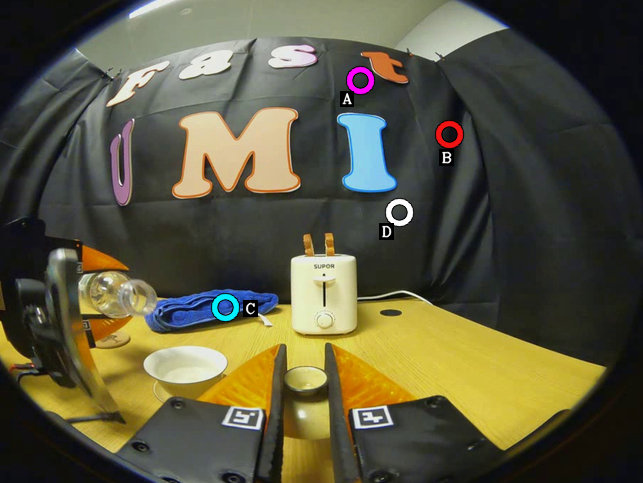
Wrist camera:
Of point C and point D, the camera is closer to point C.
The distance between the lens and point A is 71 centimetres.
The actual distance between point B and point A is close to 42 centimetres.
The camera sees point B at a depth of 67 centimetres.
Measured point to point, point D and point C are 58 centimetres apart.
